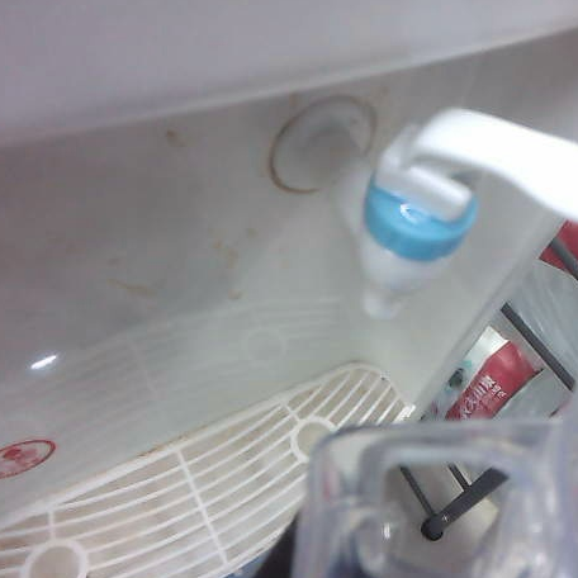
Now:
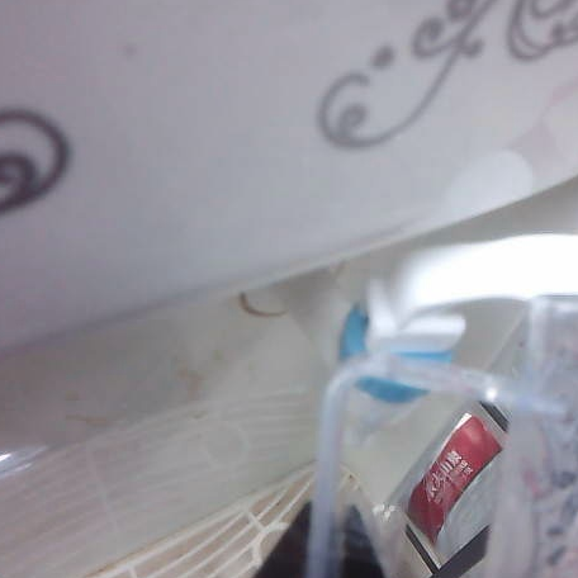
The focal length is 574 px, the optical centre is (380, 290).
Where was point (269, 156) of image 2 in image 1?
out of view
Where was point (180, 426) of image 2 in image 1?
[218, 307]
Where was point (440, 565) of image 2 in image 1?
[471, 482]
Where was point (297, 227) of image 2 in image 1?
[316, 22]
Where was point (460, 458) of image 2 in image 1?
[494, 382]
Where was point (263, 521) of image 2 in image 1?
[299, 414]
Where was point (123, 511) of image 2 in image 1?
[168, 391]
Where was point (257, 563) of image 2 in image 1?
[295, 451]
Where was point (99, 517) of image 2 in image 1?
[146, 395]
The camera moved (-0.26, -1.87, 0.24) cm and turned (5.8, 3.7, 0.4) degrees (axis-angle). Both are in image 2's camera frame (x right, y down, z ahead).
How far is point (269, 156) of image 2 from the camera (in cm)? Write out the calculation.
Same point in image 1: out of view, so can't triangulate
Depth ≈ 6.3 cm
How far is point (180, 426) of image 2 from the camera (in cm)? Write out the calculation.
Same point in image 1: (218, 307)
Lens distortion: small
Corrected for the turn = (218, 307) rotated by (-5.8, -3.7, -0.4) degrees = (176, 368)
Shift in y = 368 − 426 = -58 px
Pixels from centre = 368 − 290 = 78 px
Depth = (focal length × move down − pixels from centre × move ahead) / shift = (574 × (-1.87) − 78 × 0.24) / (-58) = (-1073.38 − 18.72) / (-58) = -1092.1 / (-58) = 18.8 cm
